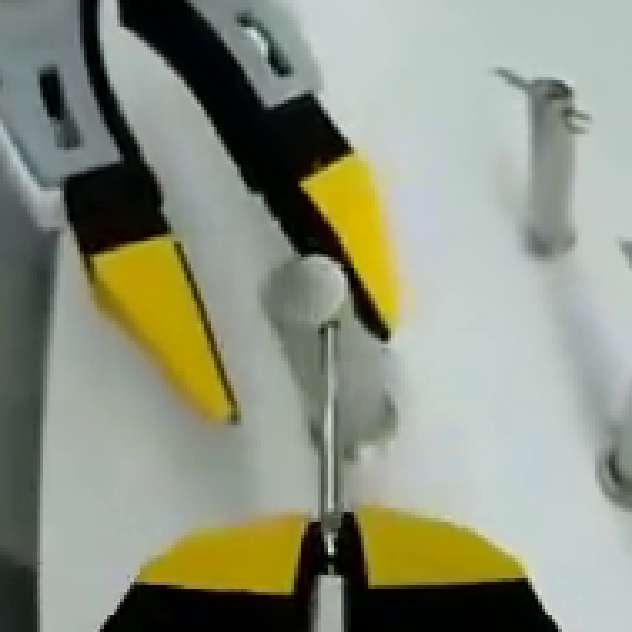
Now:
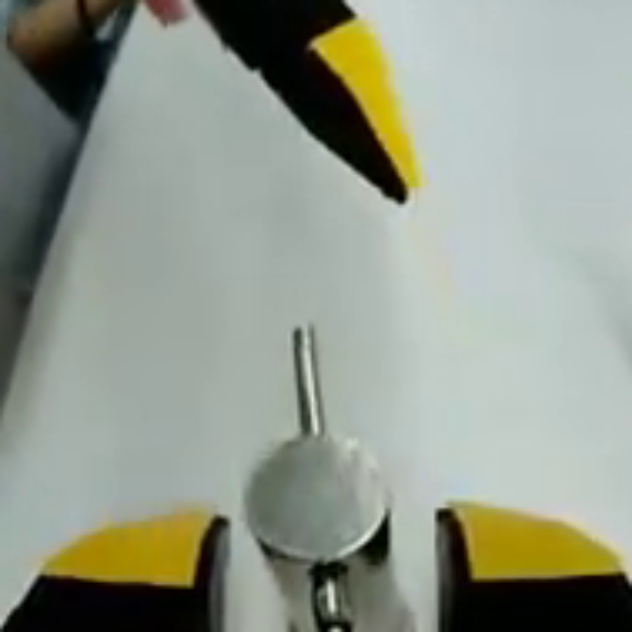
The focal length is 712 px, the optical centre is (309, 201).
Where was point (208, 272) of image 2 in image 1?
[193, 210]
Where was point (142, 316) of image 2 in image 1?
hidden
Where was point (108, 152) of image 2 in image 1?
hidden
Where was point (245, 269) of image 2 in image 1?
[221, 203]
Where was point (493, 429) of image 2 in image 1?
[414, 289]
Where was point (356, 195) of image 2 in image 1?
hidden
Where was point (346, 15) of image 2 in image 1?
moved
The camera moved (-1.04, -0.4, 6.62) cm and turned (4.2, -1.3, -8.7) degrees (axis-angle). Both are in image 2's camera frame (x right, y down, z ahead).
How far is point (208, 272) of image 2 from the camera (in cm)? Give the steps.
Match in image 1: (193, 210)
Lens distortion: small
Corrected for the turn = (193, 210) rotated by (-4.2, 1.3, 8.7) degrees = (205, 246)
Shift in y = 246 - 272 = -26 px
Pixels from centre = 246 - 201 = 45 px
Depth = (focal length · move down - pixels from centre · move ahead) / shift = (712 · (-0.4) - 45 · 6.62) / (-26) = (-284.8 - 297.9) / (-26) = -582.7 / (-26) = 22.4 cm
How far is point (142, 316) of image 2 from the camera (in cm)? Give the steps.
Match in image 1: hidden, so can't triangulate
Estimated depth ≈ 20.9 cm
